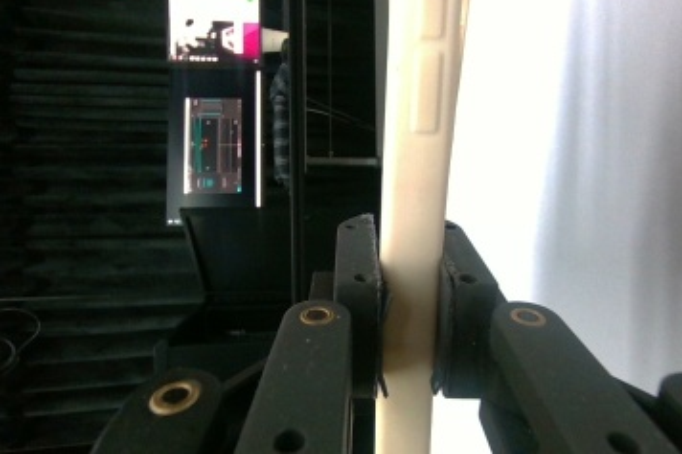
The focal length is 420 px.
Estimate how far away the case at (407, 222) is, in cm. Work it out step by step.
True size ≈ 1.2 cm
Opposite edges: (381, 221), (443, 225)
Size in pixels = sqrt((443 - 381)^2 + (225 - 221)^2) = 62 px
Depth = focal length * true size / size in pixels = 420 * 1.2 / 62 = 8.1 cm
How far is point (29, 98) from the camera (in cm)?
205.0
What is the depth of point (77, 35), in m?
2.08
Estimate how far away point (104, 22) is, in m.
2.09
